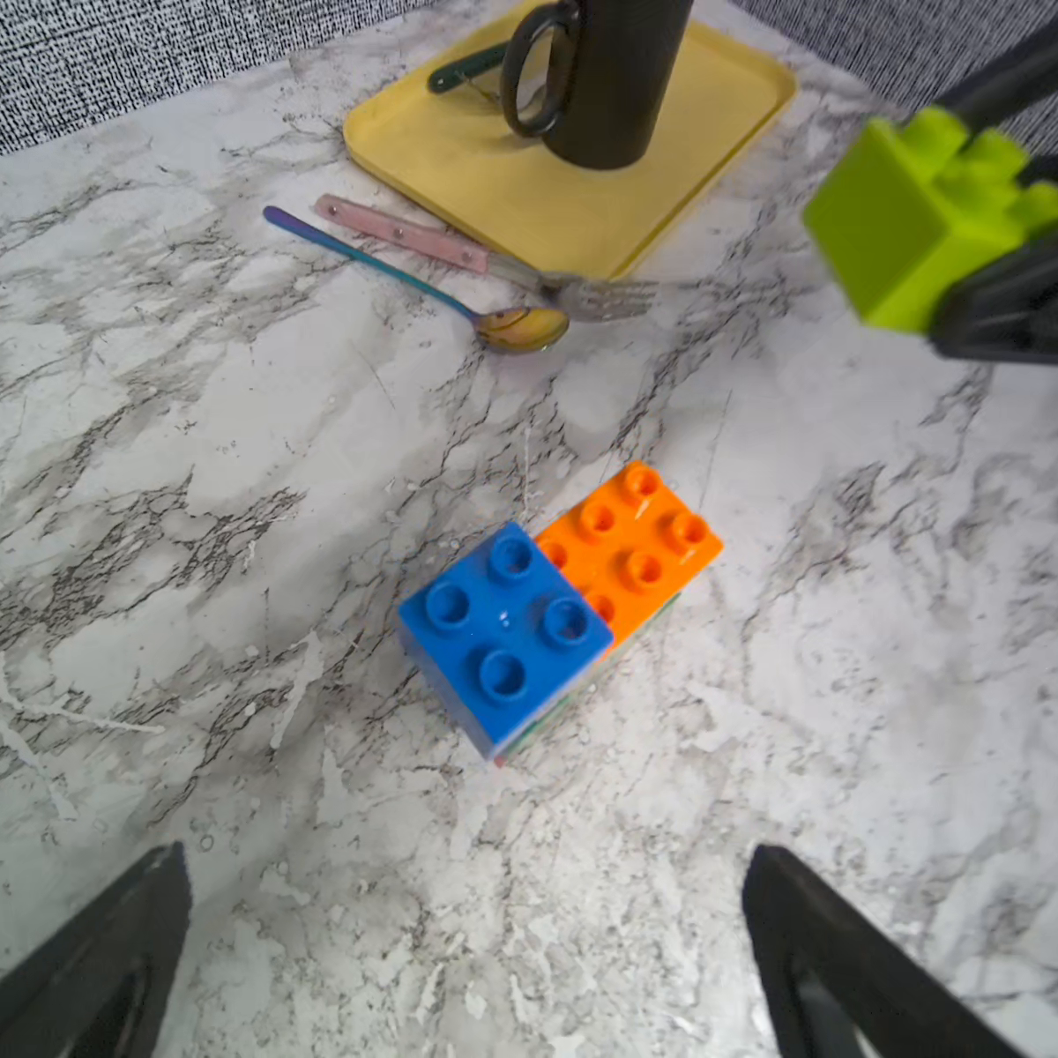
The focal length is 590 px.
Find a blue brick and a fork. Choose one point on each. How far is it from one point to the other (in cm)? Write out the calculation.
Blue brick: pixel (499, 629), depth ≈ 10.7 cm
Fork: pixel (592, 299), depth ≈ 33.6 cm
Offset across the image ≈ 15.9 cm
Depth offset = 33.6 − 10.7 = 22.9 cm
Distance = √(offset across the image² + depth offset²) = √(15.9² + 22.9²) = 27.9 cm
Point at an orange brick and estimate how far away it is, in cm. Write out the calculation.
Pixel: (628, 545)
Edge pixels: (580, 502), (669, 600)
Size in the image = √((669 − 580)² + (600 − 502)²) = 132 px
Real size ≈ 2.9 cm
Distance = focal length × real size ÷ size in the image = 590 × 2.9 ÷ 132 = 13.0 cm
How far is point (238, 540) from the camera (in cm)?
26.6
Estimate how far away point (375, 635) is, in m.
0.253
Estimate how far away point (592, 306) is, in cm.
34.0
